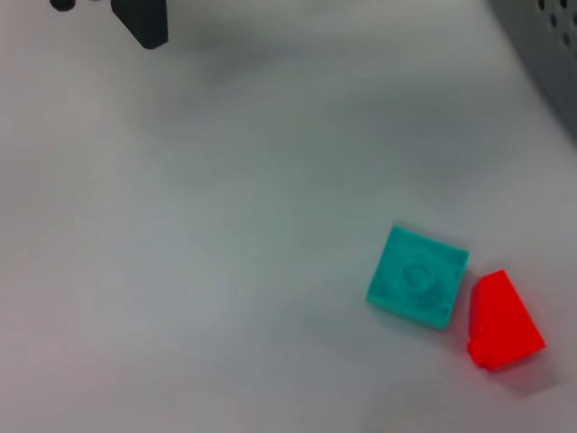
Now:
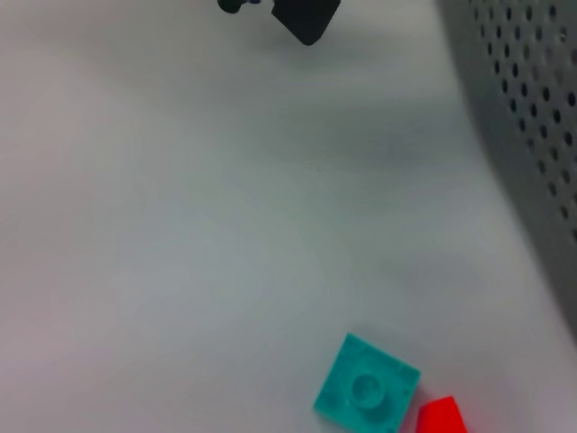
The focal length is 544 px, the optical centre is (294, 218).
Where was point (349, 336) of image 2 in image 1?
[394, 229]
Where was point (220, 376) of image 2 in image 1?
[274, 280]
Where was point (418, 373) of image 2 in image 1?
[466, 253]
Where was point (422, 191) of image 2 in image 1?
[451, 90]
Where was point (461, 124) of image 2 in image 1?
[483, 22]
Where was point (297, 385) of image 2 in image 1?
[348, 281]
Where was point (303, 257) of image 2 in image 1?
[340, 165]
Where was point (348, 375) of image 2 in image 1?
[397, 265]
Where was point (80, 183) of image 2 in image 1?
[120, 123]
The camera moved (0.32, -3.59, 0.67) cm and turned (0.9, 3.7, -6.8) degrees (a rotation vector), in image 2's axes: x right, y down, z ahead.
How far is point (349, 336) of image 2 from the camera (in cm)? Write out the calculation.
In image 1: (394, 229)
Lens distortion: small
With the camera's turn undone = (394, 229) rotated by (-0.9, -3.7, 6.8) degrees = (356, 247)
Disparity in y = 247 - 336 = -89 px
Pixels from centre = 247 - 218 = 29 px
Depth = (focal length * move down - pixels from centre * move ahead) / disparity = (544 * (-3.59) - 29 * 0.67) / (-89) = (-1952.96 - 19.43) / (-89) = -1972.39 / (-89) = 22.2 cm
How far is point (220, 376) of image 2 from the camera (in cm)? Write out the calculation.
In image 1: (274, 280)
Lens distortion: small
With the camera's turn undone = (274, 280) rotated by (-0.9, -3.7, 6.8) degrees = (231, 284)
Disparity in y = 284 - 376 = -92 px
Pixels from centre = 284 - 218 = 66 px
Depth = (focal length * move down - pixels from centre * move ahead) / disparity = (544 * (-3.59) - 66 * 0.67) / (-92) = (-1952.96 - 44.22) / (-92) = -1997.18 / (-92) = 21.7 cm
